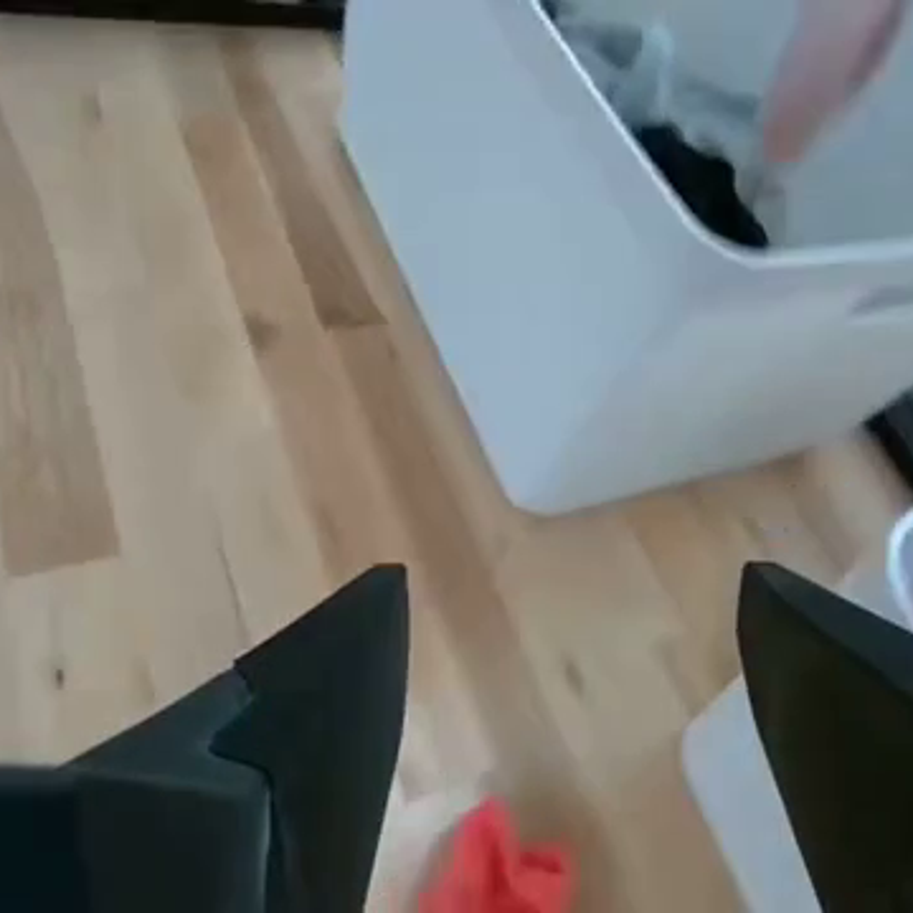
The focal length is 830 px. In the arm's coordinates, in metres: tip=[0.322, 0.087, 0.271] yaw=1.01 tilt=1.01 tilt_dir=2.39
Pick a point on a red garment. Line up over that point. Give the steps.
Red garment: pixel (493, 866)
Going straight down, the gripper lands at: (316, 896)
Offset right in the image ≈ 0.065 m
Offset up in the image ≈ 0.010 m
Image right, in the arm's axes = (cos(yaw), sin(yaw)) = (cos(1.01), sin(1.01)) = (0.532, 0.847)
Image up, in the arm's axes = (-sin(yaw), cos(yaw)) = (-0.847, 0.532)
Move = offset right × image right + offset up × image up = 0.065 × (0.532, 0.847) + 0.010 × (-0.847, 0.532) = (0.026, 0.060) m
Goal = tip + move = (0.322, 0.087) + (0.026, 0.060) = (0.348, 0.147) m
Length of the move = √(0.026² + 0.060²) = 0.065 m
Lined up already (within 0.02 m)? 0.065 ≥ 0.02, so no
